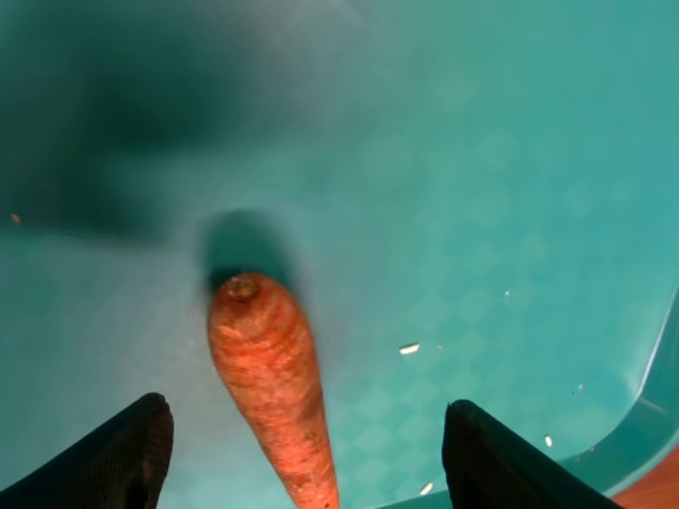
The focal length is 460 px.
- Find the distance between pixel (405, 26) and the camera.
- About 0.118 meters.
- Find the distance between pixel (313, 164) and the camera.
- About 0.126 meters.
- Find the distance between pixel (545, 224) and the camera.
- About 0.158 meters.
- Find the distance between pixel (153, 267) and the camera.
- About 0.124 meters.
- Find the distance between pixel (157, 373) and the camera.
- About 0.138 meters.
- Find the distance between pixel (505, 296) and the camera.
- About 0.166 meters.
